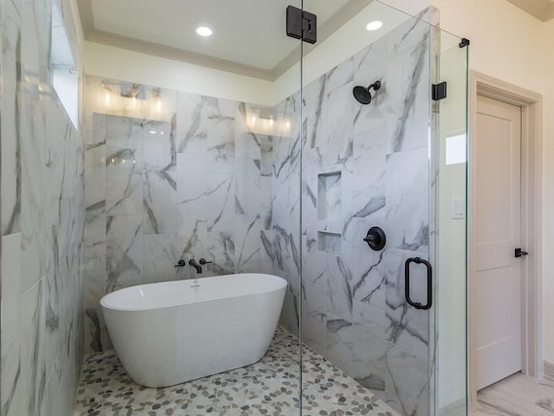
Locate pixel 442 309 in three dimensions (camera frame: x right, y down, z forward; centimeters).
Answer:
(95, 58, 167)

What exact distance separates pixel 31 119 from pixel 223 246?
215 centimetres

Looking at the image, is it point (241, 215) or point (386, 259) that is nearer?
point (386, 259)

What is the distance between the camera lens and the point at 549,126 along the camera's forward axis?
2.21 m

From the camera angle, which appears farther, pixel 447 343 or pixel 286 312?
pixel 286 312

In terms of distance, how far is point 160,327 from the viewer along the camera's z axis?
6.14ft

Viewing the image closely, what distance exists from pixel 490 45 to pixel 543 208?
4.22 ft

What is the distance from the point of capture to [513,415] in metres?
1.81

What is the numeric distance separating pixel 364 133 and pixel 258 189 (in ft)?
4.36

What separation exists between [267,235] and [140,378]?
161 centimetres

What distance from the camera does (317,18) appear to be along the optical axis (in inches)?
77.5

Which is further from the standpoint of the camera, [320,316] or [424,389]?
[320,316]

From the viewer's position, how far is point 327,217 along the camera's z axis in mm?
2315

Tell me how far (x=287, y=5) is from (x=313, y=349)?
2.62 m

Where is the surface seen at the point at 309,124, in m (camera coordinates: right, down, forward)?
(0.28, -0.73, 2.52)

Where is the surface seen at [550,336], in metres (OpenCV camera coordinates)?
(2.04, 0.96, 2.20)

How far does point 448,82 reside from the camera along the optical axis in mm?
1675

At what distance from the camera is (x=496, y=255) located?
2133 mm

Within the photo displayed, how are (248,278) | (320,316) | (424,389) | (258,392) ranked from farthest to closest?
(248,278), (320,316), (258,392), (424,389)

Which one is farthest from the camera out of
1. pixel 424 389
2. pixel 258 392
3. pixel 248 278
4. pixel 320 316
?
pixel 248 278

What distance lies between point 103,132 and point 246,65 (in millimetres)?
1446

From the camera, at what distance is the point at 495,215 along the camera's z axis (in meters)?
2.14

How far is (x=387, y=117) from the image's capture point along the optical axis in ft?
6.07
